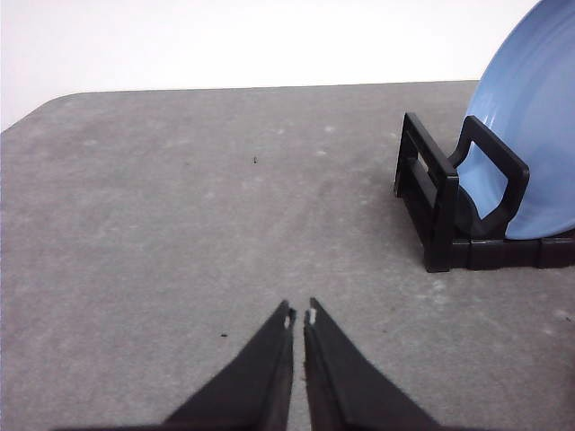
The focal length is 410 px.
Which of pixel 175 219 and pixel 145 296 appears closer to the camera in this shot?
pixel 145 296

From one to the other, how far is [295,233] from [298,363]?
234 mm

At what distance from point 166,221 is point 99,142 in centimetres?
22.6

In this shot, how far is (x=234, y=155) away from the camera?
0.478 meters

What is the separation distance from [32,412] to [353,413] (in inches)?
8.74

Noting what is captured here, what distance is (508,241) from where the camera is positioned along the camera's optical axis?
29.5 cm

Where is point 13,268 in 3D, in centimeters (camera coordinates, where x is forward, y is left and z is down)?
(31.7, 22.0, 4.1)

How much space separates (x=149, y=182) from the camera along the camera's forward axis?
0.426 meters

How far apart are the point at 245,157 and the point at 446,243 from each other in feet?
0.855

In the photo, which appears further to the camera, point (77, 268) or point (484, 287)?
point (77, 268)

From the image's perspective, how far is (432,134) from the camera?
1.692ft

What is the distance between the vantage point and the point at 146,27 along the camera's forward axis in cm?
65.4

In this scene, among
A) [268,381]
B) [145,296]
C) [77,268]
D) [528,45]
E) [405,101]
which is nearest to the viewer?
[268,381]

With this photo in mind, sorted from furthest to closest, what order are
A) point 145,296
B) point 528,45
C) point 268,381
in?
point 528,45 > point 145,296 > point 268,381

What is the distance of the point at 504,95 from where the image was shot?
1.214ft

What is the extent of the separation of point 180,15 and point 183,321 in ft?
1.806

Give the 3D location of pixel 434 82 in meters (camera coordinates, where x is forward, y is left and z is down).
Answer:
(0.704, -0.232, -0.228)

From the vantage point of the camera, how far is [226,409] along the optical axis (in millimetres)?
71

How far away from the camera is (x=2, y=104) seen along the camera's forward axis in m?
0.707

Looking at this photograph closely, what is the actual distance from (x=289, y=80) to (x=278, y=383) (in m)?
0.678

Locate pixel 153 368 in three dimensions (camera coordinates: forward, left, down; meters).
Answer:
(0.238, 0.085, 0.089)

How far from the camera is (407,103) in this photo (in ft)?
2.018

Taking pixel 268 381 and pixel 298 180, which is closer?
pixel 268 381
